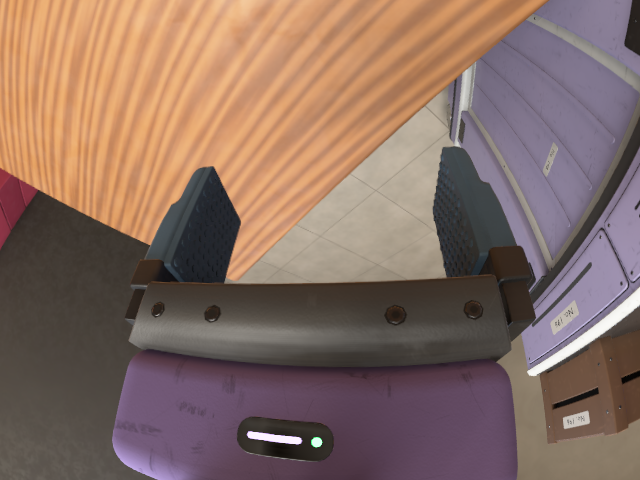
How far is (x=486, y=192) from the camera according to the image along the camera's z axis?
0.288ft

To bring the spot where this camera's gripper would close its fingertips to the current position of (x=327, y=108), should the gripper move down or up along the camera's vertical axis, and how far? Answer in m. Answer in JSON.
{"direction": "up", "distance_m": 0.118}

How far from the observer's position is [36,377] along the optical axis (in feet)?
3.05

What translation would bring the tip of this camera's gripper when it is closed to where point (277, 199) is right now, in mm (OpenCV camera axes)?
(-64, -34, 287)

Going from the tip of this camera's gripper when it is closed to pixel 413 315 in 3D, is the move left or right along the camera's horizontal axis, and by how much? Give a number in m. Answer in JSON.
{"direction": "right", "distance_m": 0.016}

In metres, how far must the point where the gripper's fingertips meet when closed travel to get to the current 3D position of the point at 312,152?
0.23

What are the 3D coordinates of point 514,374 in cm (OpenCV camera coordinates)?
(193.8, 134.0, 234.0)

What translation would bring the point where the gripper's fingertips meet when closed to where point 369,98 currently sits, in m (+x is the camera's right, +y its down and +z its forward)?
(0.048, -0.125, 0.158)

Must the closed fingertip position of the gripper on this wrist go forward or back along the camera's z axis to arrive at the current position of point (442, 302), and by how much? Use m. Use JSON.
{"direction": "back", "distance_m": 0.068}

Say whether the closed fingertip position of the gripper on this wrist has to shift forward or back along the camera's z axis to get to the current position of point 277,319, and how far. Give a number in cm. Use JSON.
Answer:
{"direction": "back", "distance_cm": 6.4}

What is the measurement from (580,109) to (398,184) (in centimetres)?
103.7

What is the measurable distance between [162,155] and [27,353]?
5.277ft

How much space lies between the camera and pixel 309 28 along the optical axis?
231 mm

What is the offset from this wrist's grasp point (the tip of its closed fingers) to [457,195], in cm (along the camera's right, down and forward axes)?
(4.3, 0.8, -3.6)

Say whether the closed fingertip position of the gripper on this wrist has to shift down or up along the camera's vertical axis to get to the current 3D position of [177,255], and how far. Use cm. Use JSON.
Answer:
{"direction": "down", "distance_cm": 2.9}

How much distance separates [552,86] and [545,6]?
141 millimetres

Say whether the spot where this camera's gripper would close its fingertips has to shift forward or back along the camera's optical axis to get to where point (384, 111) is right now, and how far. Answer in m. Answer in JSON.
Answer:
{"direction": "forward", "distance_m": 0.169}

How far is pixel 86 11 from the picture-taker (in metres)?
0.19

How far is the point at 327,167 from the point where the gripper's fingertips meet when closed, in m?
0.25

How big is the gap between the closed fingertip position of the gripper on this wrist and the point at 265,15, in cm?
21.3
